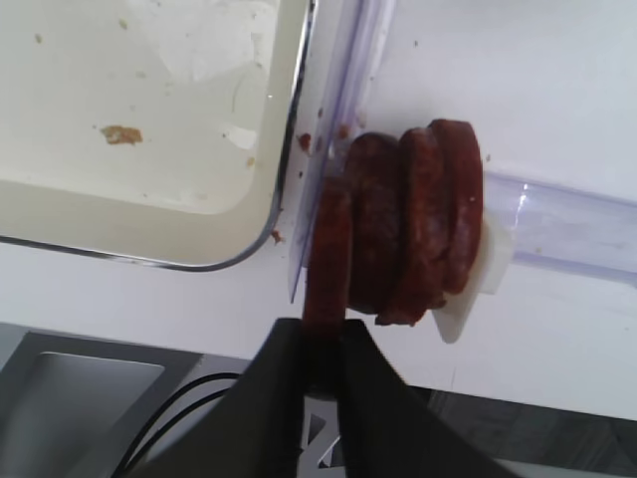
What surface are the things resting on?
A white tabletop
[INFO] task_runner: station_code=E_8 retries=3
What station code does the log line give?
The station code is E_8.
Where along the depth axis is the meat patties at pixel x=408, y=224, counting from the camera? Reply in plain English.
5.1 inches.
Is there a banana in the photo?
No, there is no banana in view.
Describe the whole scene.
A white tabletop holds a cream tray with a dark rim on the left and clear plastic pieces beside it. Several reddish-brown round pieces stand close together near the middle, with a pale piece next to them. Blurry dark gripper parts show at the bottom, and there are small brown crumbs on the tray and table.
